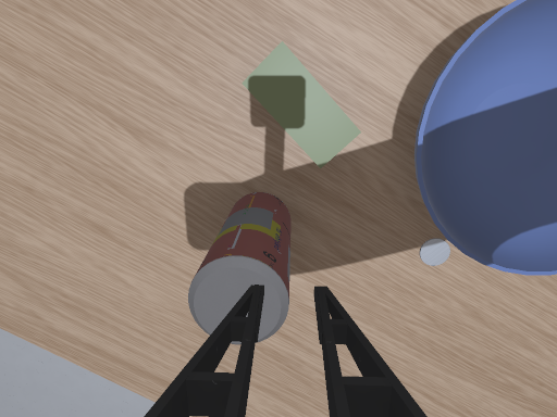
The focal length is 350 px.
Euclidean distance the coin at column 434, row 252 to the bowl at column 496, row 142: 0.102m.
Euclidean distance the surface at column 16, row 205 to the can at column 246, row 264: 0.260m.
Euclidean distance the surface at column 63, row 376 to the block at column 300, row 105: 1.452m.
